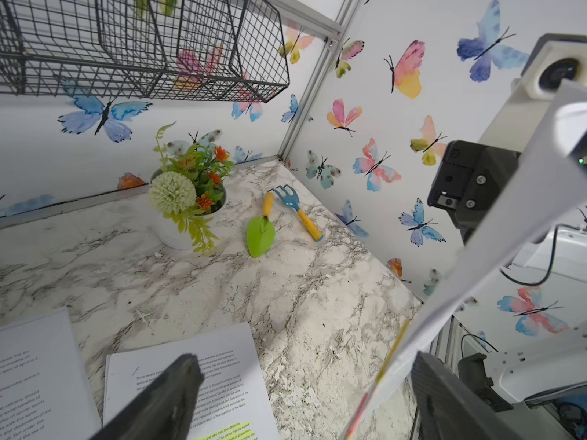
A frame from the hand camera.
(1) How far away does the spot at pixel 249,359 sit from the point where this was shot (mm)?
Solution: ~427 mm
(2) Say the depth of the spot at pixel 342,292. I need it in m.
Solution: ~0.624 m
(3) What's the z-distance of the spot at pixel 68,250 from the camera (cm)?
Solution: ~41.5 cm
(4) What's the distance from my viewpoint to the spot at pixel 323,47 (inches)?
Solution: ~29.4 in
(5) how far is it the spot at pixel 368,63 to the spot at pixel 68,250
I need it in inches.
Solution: ~31.8 in
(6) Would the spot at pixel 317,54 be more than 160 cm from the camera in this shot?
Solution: no
